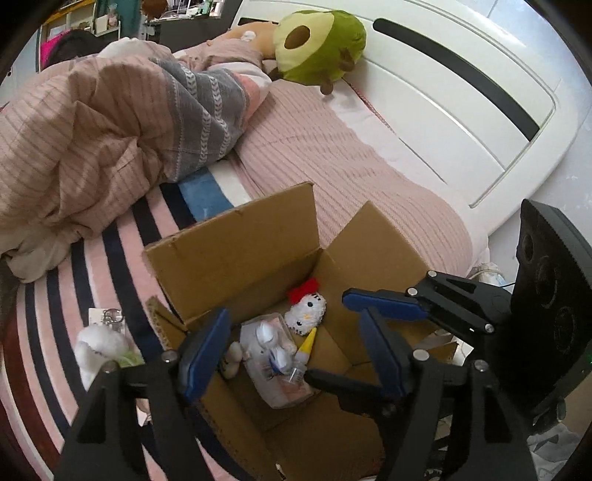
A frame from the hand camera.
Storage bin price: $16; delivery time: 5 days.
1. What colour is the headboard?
The headboard is white with black strips.
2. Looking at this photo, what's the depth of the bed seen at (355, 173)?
0.369 metres.
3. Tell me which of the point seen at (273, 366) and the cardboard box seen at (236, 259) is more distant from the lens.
The point seen at (273, 366).
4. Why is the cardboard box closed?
It isn't; the box is open.
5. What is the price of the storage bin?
The storage bin costs $16.
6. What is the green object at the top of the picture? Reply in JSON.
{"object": "avocado plush toy"}
